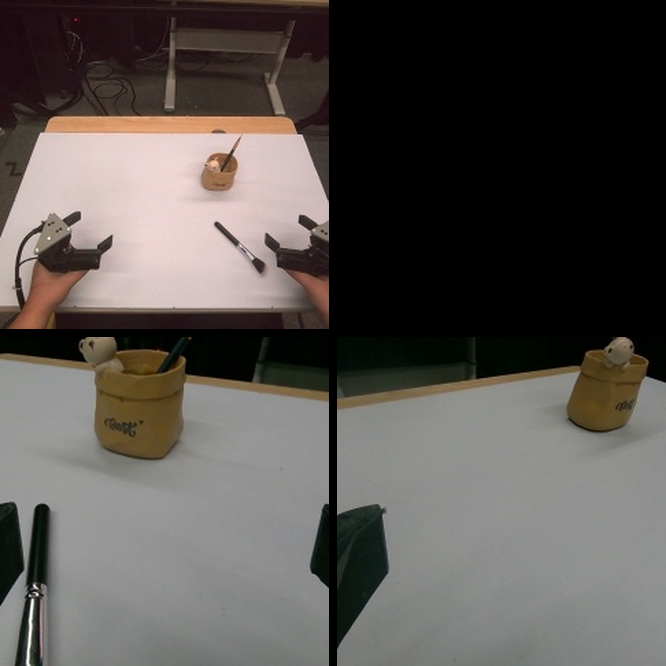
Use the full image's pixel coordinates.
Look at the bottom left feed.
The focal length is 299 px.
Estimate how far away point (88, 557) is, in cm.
19.5
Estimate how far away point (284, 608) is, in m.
0.163
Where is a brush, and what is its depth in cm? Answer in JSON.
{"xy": [36, 569], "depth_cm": 17.6}
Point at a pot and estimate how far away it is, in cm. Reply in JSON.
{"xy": [140, 405], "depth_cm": 24.3}
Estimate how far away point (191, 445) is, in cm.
29.8
